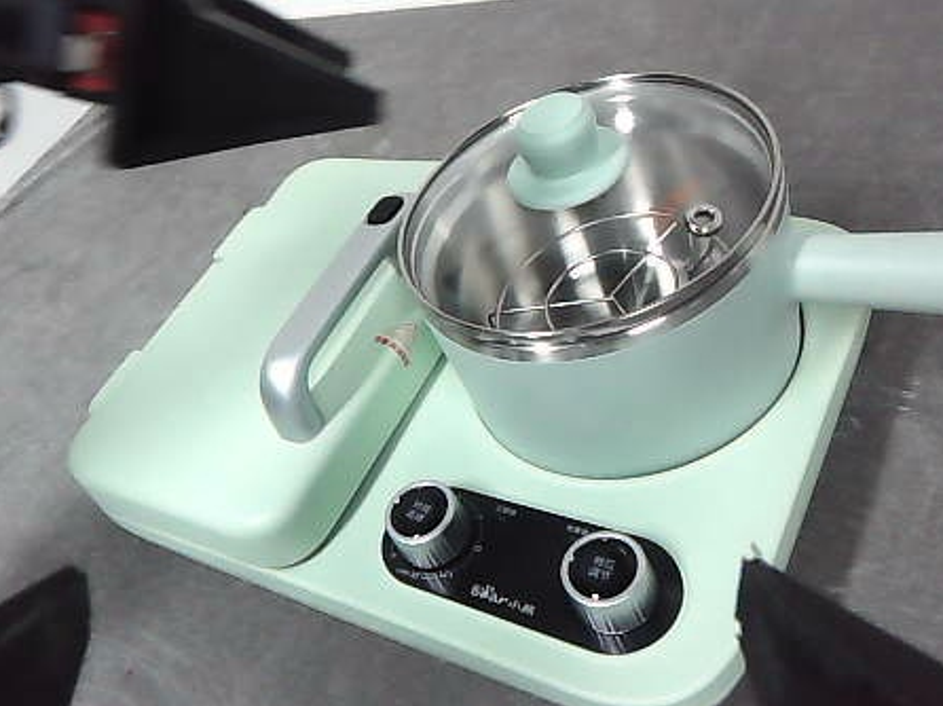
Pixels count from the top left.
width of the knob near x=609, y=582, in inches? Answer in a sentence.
The knob near x=609, y=582 is approximately 1.3 inches in width.

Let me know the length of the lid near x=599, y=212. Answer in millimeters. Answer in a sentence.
The longest visible dimension of the lid near x=599, y=212 is 152 millimeters.

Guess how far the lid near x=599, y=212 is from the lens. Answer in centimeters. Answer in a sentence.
The distance from the camera to the lid near x=599, y=212 is 37.5 centimeters.

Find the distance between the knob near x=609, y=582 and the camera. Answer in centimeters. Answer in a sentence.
Measured from the camera, the knob near x=609, y=582 is 35.7 centimeters away.

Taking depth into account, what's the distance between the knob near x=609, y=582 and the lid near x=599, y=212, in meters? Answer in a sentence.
The knob near x=609, y=582 and the lid near x=599, y=212 sit about 0.143 meters from each other.

